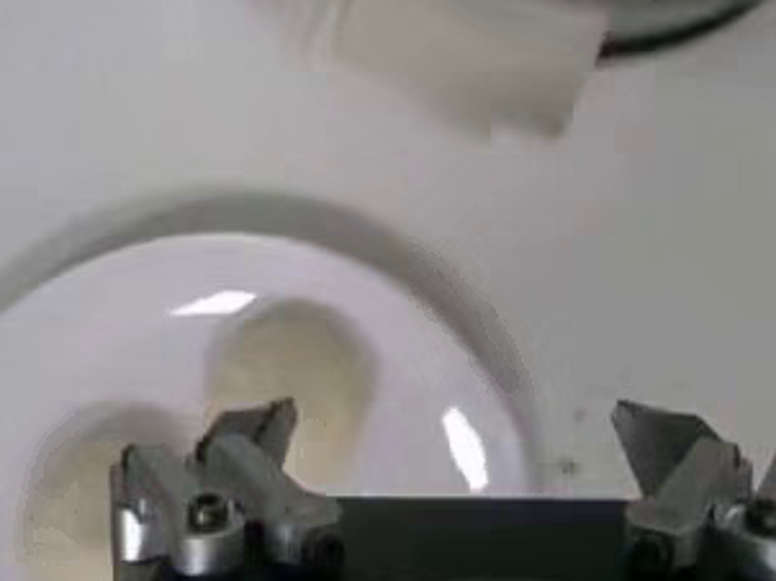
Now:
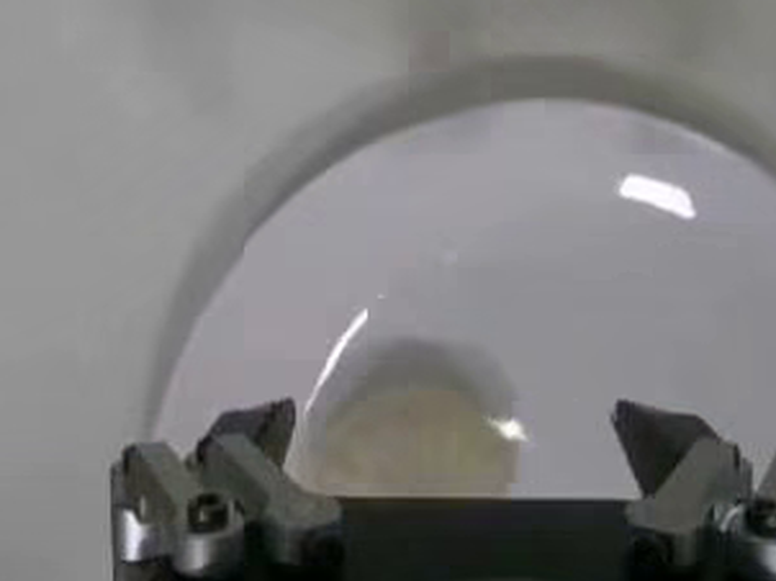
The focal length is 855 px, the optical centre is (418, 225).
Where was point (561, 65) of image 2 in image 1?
[331, 214]
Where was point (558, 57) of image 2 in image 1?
[331, 207]
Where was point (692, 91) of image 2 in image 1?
[432, 259]
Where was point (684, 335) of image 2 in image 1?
[372, 453]
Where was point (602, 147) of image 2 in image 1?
[340, 289]
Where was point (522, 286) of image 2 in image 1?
[250, 383]
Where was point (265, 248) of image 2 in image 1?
[41, 305]
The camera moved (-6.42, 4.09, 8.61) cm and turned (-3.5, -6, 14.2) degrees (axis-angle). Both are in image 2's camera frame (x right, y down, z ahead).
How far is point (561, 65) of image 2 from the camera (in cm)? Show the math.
In image 1: (331, 214)
Lens distortion: small
Corrected for the turn = (331, 214) rotated by (3.5, 6, -14.2) degrees = (413, 173)
Parallax in x = 413 - 561 = -148 px
Pixels from centre = 413 - 418 = -5 px
Depth = (focal length * move right - pixels from centre * move ahead) / parallax = (855 * (-6.42) - (-5) * 8.61) / (-148) = (-5489.1 - (-43.05)) / (-148) = -5446.05 / (-148) = 36.8 cm
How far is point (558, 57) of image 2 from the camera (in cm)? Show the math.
In image 1: (331, 207)
Lens distortion: small
Corrected for the turn = (331, 207) rotated by (3.5, 6, -14.2) degrees = (412, 166)
Parallax in x = 412 - 558 = -146 px
Pixels from centre = 412 - 418 = -6 px
Depth = (focal length * move right - pixels from centre * move ahead) / parallax = (855 * (-6.42) - (-6) * 8.61) / (-146) = (-5489.1 - (-51.66)) / (-146) = -5437.44 / (-146) = 37.2 cm
